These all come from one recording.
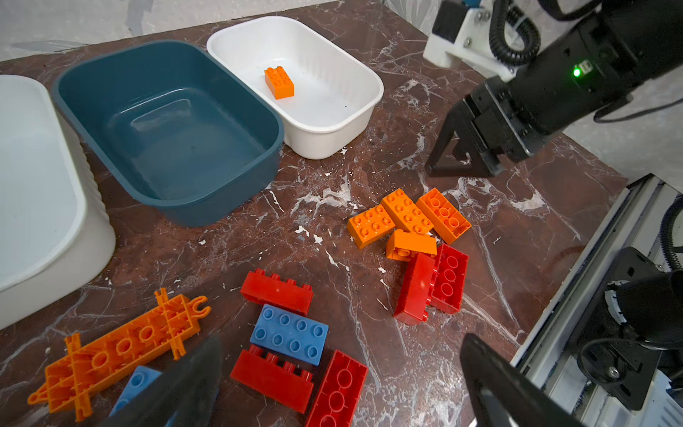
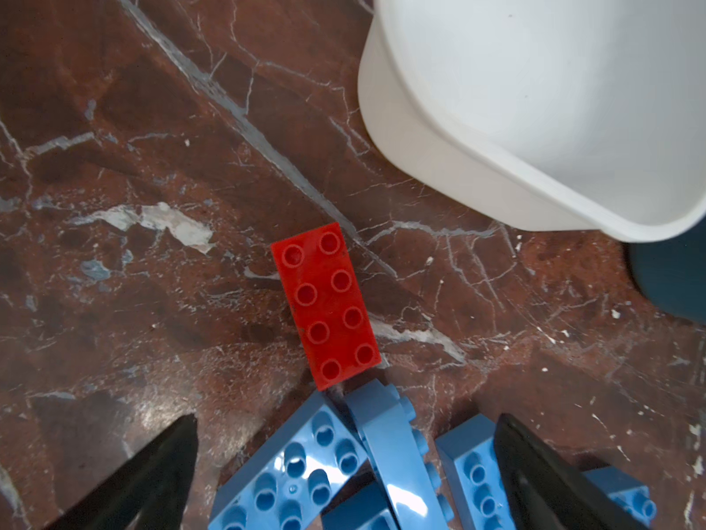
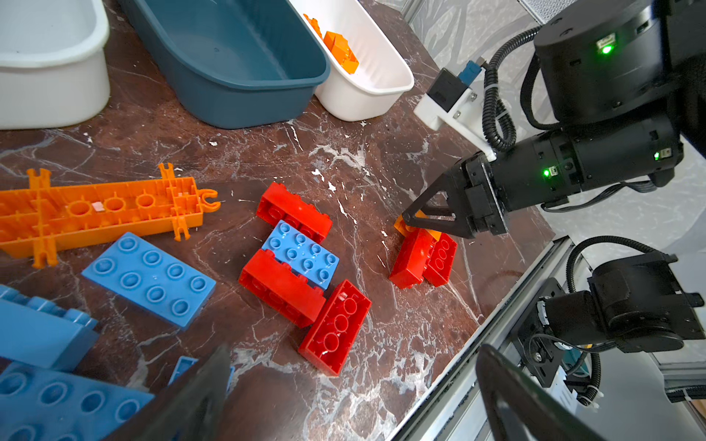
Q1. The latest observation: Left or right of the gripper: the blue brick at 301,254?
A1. Left

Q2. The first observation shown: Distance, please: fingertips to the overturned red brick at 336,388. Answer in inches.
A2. 5.4 inches

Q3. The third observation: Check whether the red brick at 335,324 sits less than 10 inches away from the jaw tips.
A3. Yes

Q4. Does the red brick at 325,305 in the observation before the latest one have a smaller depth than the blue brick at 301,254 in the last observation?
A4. Yes

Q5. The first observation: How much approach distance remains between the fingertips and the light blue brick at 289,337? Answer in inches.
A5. 3.3 inches

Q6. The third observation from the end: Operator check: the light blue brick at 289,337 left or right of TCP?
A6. Left

